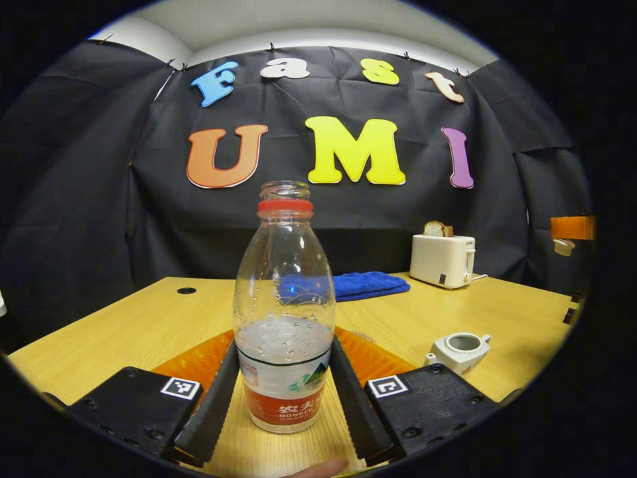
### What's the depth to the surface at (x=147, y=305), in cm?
30.7

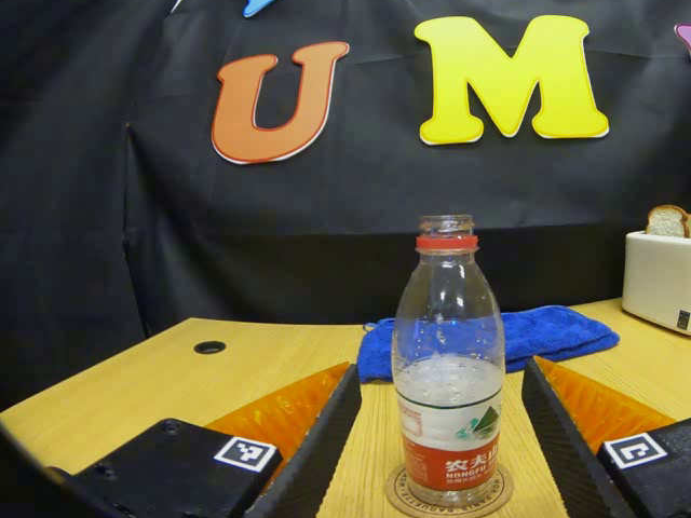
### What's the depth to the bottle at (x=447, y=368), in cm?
13.7

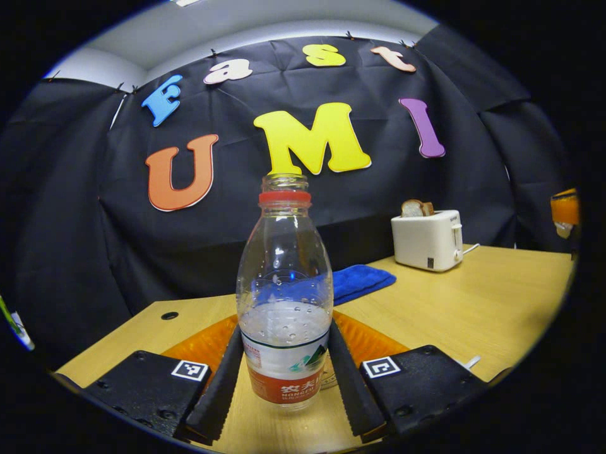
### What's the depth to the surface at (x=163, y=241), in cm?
51.5

